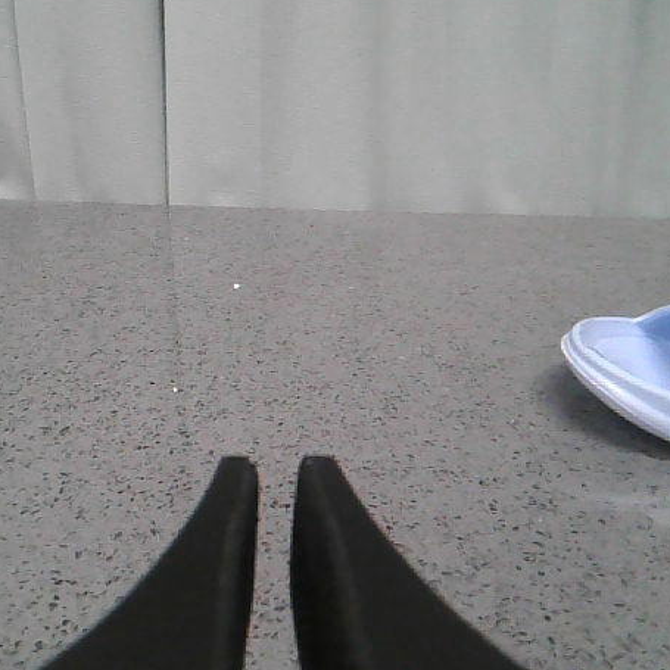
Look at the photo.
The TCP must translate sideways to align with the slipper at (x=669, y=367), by 6 in right.
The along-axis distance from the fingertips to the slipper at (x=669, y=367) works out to 7 in.
